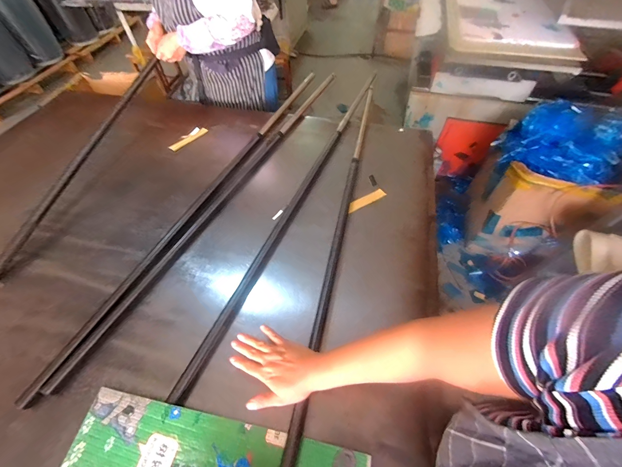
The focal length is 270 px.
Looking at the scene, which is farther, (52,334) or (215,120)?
(215,120)

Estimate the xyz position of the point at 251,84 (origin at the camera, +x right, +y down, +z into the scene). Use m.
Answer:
(-0.235, -0.585, 1.066)

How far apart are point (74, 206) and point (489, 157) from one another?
6.354 feet

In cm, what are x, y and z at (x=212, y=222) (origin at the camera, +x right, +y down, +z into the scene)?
(-26.2, -3.0, 72.3)

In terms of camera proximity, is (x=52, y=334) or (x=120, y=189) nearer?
(x=52, y=334)

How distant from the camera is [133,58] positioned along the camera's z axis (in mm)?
2013

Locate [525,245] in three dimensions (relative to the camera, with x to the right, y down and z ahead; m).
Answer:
(0.937, 0.051, 1.184)

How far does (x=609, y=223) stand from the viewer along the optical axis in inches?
39.68

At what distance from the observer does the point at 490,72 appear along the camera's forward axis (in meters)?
1.235

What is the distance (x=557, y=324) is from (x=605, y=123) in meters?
1.332

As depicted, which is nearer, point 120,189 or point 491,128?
point 120,189

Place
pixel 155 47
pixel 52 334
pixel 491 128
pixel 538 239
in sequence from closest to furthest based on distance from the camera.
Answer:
pixel 52 334
pixel 155 47
pixel 538 239
pixel 491 128

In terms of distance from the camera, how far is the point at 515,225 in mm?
1243

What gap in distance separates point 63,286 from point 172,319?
11.24 inches

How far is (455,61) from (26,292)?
1699mm

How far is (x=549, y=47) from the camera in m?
1.008

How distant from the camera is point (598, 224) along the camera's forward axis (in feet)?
3.393

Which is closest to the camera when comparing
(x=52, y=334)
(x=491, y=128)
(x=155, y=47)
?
(x=52, y=334)

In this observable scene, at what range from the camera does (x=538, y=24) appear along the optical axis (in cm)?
104.0

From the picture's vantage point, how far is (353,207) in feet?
2.387

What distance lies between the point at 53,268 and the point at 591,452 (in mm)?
935

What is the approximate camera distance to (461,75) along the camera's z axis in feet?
4.282

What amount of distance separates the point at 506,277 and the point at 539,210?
0.388 m
